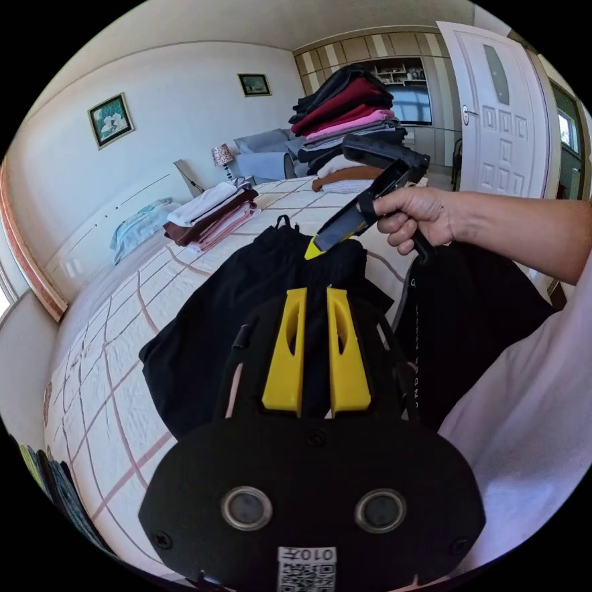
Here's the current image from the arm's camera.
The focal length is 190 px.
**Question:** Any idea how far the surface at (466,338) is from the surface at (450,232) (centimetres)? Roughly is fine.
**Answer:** 18 centimetres

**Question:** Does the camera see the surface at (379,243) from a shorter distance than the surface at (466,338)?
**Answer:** No

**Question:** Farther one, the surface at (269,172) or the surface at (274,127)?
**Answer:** The surface at (274,127)

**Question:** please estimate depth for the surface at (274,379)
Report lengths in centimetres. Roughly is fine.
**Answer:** 7 centimetres

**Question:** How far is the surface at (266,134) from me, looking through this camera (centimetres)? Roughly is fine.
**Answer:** 210 centimetres

